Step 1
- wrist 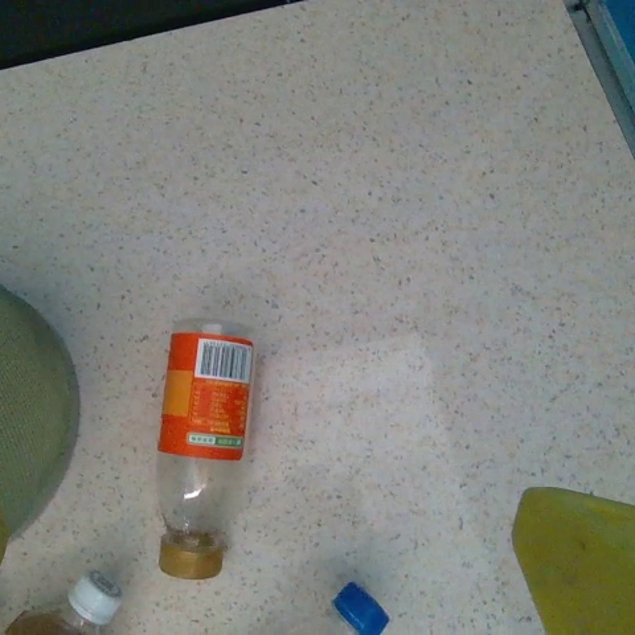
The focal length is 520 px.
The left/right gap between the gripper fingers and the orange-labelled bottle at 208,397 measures 3cm left.
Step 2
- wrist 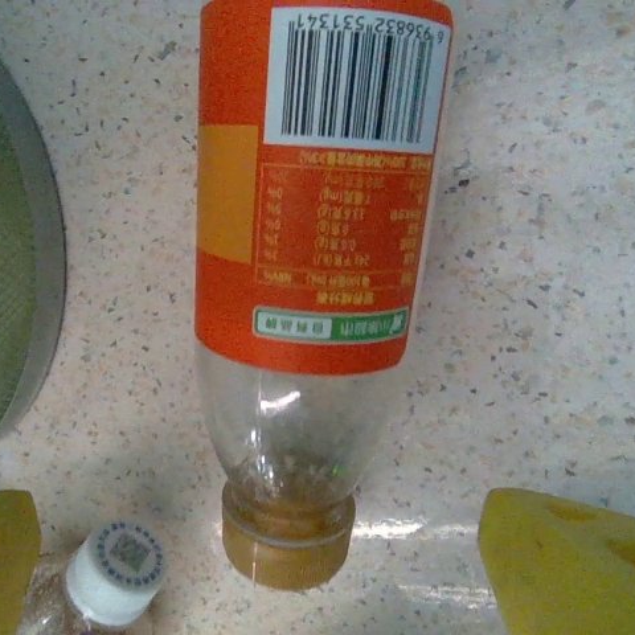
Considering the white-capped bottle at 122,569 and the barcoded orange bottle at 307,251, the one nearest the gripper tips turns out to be the barcoded orange bottle.
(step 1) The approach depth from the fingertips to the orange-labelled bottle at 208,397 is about 19cm.
